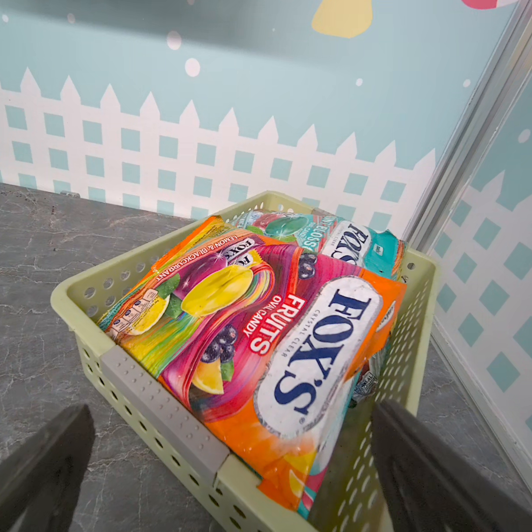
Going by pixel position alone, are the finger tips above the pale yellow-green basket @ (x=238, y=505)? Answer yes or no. Yes.
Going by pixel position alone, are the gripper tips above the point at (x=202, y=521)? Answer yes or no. Yes.
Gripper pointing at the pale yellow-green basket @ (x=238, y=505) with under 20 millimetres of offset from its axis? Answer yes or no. no
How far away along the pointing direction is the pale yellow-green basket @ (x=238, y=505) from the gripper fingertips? That'd be 5 millimetres.
